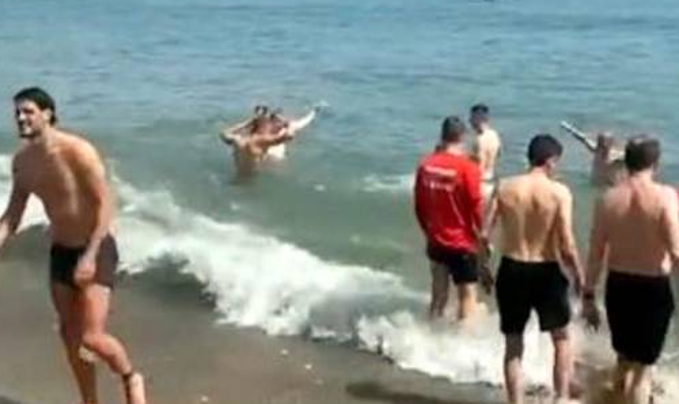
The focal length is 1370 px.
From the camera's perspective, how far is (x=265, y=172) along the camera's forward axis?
17.0 m

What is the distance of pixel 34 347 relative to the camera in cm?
958

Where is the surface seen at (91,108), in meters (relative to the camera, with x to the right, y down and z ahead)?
(-4.57, -1.73, 25.41)

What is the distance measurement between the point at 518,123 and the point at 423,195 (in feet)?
46.3

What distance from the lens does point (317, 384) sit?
28.8 ft

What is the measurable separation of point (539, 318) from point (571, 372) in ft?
1.73

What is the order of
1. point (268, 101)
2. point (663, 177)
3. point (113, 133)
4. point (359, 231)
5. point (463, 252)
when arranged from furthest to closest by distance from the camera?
1. point (268, 101)
2. point (113, 133)
3. point (663, 177)
4. point (359, 231)
5. point (463, 252)

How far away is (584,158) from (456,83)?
1257 cm

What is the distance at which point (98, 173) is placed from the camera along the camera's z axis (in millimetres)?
7101

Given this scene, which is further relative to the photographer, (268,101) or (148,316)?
(268,101)

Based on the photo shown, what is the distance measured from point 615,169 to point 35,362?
644 cm

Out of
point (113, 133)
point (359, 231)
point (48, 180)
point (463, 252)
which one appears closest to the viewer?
point (48, 180)

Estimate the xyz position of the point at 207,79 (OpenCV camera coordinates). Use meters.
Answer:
(-2.99, -2.76, 31.11)

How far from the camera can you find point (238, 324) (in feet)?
33.5

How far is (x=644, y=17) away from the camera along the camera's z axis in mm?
63191

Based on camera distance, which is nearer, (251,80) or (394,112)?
(394,112)

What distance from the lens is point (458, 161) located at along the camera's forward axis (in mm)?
8994

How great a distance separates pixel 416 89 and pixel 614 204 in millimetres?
22096

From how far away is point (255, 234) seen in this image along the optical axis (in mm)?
13331

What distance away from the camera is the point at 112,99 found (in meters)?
26.8

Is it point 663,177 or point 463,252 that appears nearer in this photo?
point 463,252

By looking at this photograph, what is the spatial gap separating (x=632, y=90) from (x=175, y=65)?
12089 millimetres

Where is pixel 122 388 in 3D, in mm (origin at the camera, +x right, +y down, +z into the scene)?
(-1279, 1099, 8160)
